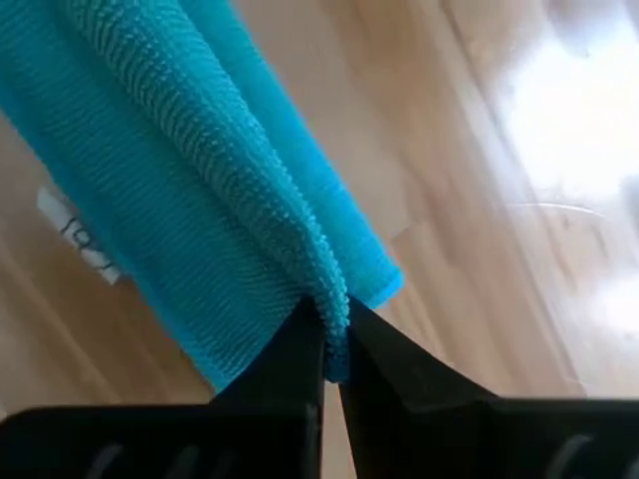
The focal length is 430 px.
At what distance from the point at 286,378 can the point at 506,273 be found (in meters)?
0.123

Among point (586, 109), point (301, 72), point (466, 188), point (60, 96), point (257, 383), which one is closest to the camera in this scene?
point (257, 383)

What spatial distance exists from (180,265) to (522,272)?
12.5cm

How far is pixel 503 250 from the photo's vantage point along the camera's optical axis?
16.2cm

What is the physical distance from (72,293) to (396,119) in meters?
0.111

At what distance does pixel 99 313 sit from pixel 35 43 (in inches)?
2.67

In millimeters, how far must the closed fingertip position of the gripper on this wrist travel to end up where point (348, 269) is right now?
20

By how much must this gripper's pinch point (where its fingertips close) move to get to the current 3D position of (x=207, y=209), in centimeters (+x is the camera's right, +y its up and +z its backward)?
(-3.2, 2.7, 0.0)

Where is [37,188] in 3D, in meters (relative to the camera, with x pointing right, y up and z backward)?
(-0.071, 0.013, -0.103)

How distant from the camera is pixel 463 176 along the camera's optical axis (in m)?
0.156

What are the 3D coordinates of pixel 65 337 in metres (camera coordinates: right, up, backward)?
(-0.064, -0.025, -0.105)

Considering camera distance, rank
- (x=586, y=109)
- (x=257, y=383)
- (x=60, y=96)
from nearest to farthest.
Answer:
(x=257, y=383) → (x=60, y=96) → (x=586, y=109)

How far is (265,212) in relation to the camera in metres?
0.104

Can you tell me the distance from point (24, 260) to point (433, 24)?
14.7 cm

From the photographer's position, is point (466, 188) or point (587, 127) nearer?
point (466, 188)

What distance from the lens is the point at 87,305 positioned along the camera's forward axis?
107 millimetres

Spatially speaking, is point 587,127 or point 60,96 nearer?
point 60,96

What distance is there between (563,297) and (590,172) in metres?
0.052

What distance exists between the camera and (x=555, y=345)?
0.171m

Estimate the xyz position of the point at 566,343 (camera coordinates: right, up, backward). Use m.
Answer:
(0.096, -0.041, -0.174)

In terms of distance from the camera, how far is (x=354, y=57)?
14.0 cm

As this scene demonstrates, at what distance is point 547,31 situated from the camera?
0.174m

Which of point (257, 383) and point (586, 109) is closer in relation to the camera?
point (257, 383)

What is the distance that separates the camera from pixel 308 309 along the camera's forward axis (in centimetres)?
9.6

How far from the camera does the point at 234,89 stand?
0.110 m

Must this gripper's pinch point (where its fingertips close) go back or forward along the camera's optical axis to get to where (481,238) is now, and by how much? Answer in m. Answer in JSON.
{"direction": "forward", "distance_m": 0.049}

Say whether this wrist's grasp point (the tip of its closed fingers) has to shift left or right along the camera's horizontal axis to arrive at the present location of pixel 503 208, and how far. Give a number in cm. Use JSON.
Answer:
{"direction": "right", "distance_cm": 6.4}
